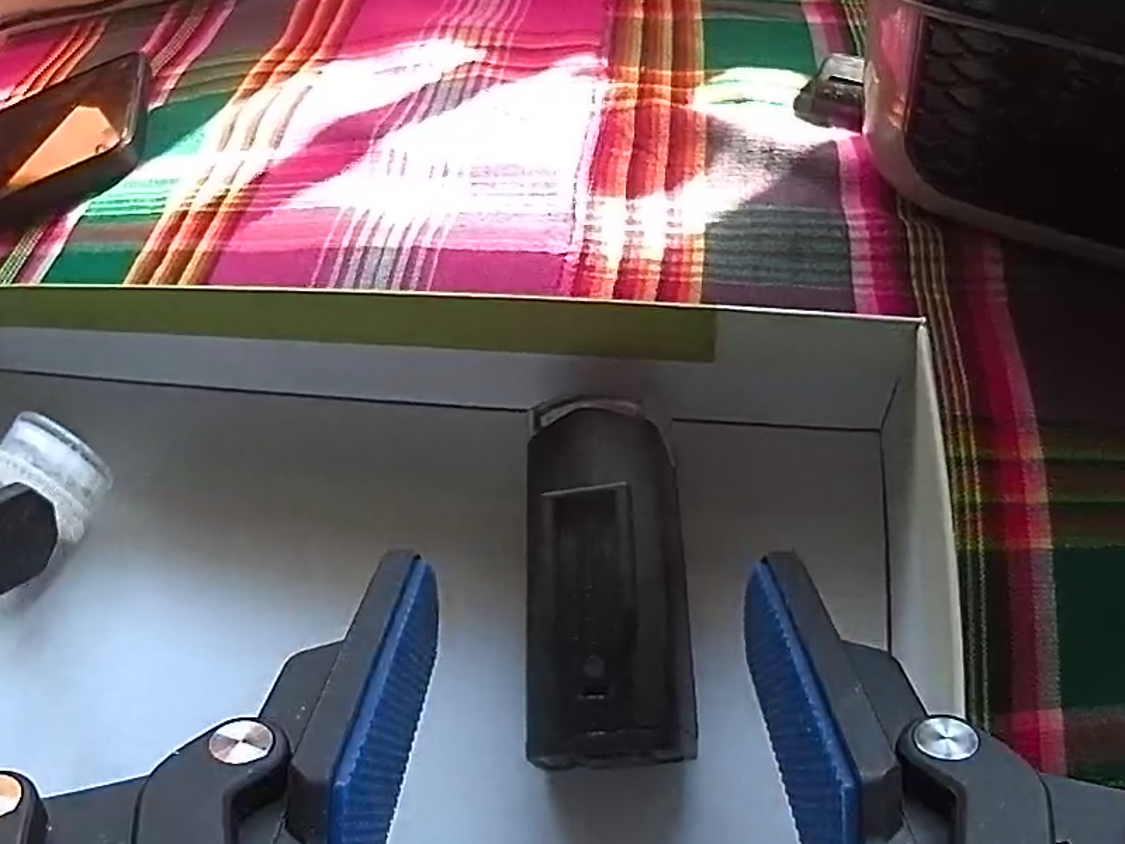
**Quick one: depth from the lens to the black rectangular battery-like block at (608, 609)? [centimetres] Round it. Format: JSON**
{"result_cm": 13}

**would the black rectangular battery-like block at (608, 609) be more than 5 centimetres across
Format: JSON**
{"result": false}

